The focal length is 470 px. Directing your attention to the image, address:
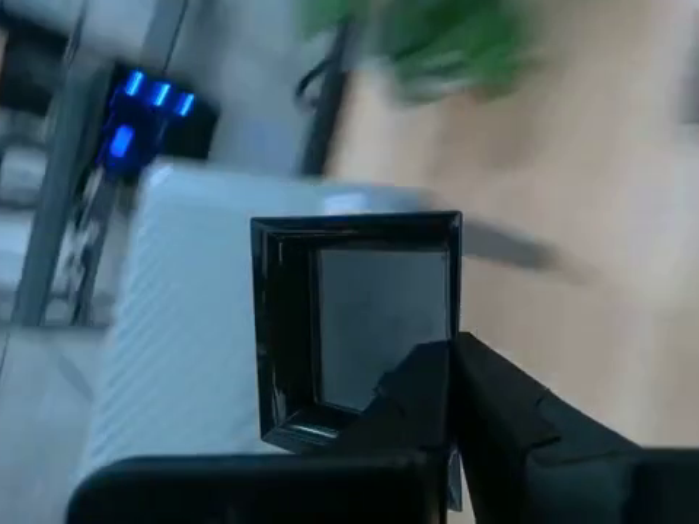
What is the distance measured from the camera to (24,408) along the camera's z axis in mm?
3063

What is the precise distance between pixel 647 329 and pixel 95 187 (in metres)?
2.511

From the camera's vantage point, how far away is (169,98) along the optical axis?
88.03 inches

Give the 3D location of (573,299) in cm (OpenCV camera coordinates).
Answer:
(13.2, 2.2, 26.5)

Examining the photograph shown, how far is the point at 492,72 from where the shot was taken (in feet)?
0.800

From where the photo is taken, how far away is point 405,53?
260mm

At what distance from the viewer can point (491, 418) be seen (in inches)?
2.67

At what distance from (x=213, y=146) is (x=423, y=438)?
2.405m

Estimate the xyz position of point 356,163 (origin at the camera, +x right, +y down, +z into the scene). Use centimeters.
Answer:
(0.7, -8.6, 41.4)

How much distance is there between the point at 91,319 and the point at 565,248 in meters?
2.633

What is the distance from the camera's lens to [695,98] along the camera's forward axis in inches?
9.20

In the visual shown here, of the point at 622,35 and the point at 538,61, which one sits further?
the point at 538,61

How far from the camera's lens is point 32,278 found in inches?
87.62

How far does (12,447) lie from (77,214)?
1.681 meters

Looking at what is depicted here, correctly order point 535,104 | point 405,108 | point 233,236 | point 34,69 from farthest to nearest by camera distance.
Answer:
point 34,69
point 405,108
point 535,104
point 233,236

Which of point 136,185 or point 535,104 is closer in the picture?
point 535,104

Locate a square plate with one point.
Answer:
(364, 328)

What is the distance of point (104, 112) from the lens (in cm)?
218.0
